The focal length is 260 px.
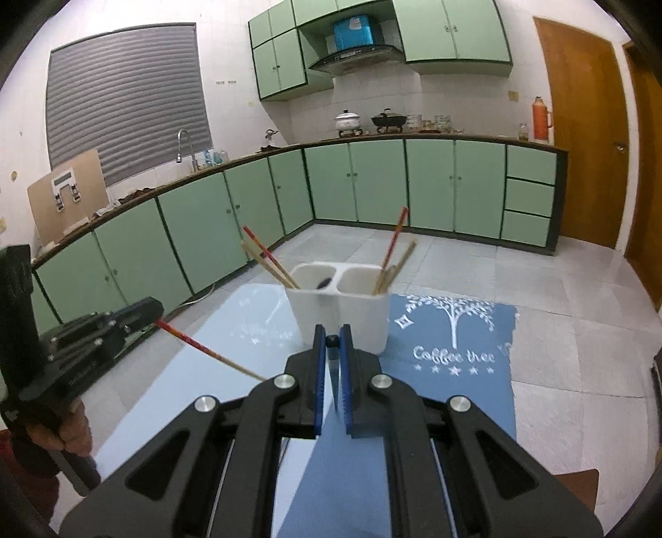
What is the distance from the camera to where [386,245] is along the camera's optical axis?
1822 mm

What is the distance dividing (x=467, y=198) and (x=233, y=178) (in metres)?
1.627

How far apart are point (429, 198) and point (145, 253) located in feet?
6.308

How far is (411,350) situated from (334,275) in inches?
6.64

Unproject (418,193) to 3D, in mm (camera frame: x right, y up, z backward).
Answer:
(640, 574, -1753)

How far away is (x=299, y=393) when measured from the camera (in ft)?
0.249

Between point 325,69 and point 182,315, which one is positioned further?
point 325,69

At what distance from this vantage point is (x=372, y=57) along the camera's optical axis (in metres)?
1.489

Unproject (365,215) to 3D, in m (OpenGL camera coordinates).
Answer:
(0.285, 0.466, -2.115)

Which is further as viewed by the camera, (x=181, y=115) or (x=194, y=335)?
(x=181, y=115)

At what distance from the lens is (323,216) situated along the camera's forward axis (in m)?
2.357

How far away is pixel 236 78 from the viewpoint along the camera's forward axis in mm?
1827

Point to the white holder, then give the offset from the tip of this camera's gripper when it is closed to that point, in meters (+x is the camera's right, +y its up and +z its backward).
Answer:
[339, 314], offset (0.010, -0.024, -0.222)

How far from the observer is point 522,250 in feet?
4.827

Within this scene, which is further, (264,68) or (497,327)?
(264,68)

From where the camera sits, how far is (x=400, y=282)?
4.610 ft

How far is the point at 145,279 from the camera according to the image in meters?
1.192

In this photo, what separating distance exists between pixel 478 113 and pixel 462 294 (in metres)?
1.564
